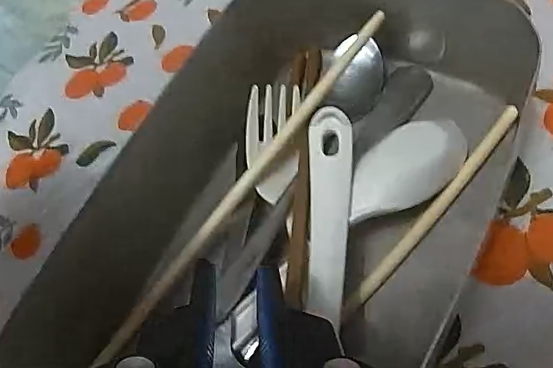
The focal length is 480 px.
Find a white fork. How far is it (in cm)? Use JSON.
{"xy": [265, 116], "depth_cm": 18.7}
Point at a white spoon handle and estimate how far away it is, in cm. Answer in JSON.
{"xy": [329, 194], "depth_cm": 16.0}
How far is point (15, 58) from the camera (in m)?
0.359
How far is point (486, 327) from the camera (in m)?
0.141
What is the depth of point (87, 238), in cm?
16.5
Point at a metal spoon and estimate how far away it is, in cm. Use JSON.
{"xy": [361, 76], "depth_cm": 20.1}
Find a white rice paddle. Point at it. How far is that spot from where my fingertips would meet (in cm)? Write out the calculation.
Where the fingertips would meet: pixel (236, 291), depth ≈ 12.9 cm
White rice paddle: pixel (414, 155), depth ≈ 16.3 cm
Ahead = object depth − fingertip depth = 16.3 − 12.9 = 3.4 cm
Right of the fingertips ≈ 6.4 cm
Down from the fingertips ≈ -3.8 cm
Straight-line distance = √(ahead² + right² + down²) = √(3.4² + 6.4² + (-3.8)²) = 8.2 cm
